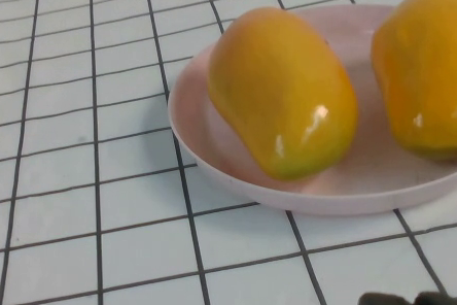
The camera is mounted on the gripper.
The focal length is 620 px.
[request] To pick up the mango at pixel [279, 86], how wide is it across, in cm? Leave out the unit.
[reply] 6.1
